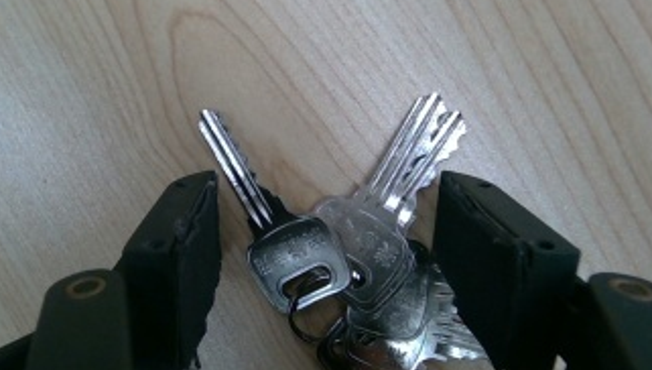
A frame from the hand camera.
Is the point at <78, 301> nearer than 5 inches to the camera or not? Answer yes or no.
yes

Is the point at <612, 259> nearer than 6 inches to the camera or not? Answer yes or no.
yes

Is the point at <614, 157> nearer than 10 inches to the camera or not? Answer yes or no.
yes

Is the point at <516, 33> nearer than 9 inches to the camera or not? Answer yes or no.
yes

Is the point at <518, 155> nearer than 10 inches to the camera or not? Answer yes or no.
yes

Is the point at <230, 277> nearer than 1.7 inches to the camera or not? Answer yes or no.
no

